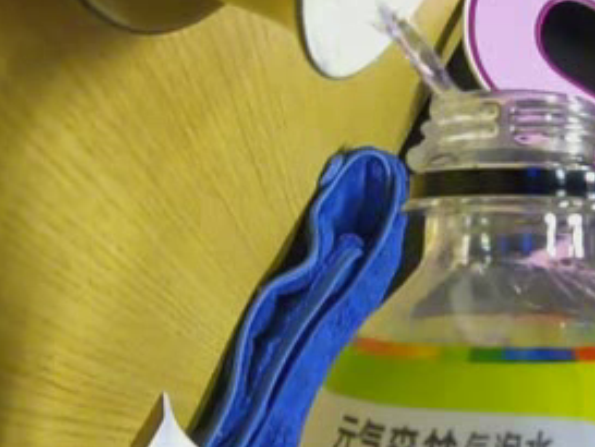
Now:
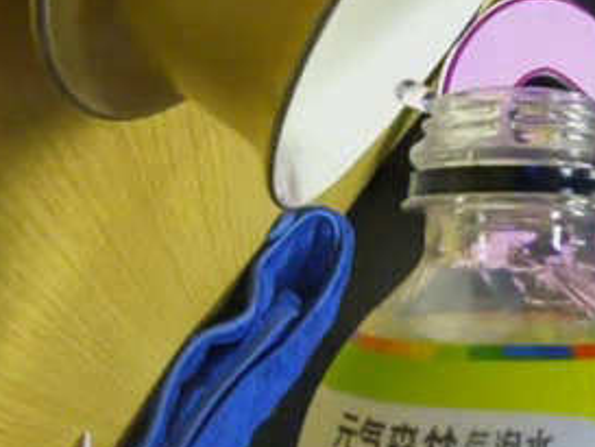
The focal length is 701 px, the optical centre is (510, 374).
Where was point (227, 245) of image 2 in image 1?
[277, 187]
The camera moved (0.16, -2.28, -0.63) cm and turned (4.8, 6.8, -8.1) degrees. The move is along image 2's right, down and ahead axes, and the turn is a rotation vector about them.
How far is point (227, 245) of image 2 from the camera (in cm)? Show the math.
Match in image 1: (277, 187)
Lens distortion: too large to triangulate
Depth by eye ≈ 34.4 cm
